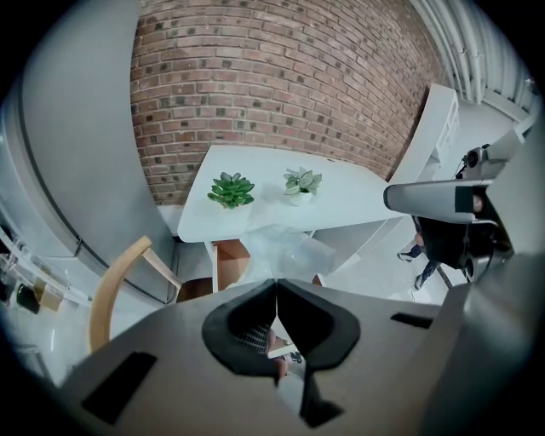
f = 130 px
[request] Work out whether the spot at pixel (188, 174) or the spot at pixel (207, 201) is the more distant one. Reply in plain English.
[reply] That's the spot at pixel (188, 174).
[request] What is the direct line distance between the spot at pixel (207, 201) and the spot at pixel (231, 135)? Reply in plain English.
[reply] About 20.7 in, straight-line.
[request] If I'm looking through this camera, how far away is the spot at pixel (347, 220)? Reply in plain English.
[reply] It's roughly 12.5 in from the lens.
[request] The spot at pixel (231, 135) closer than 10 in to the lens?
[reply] no
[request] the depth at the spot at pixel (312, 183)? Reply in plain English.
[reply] It's roughly 10.5 in from the lens.
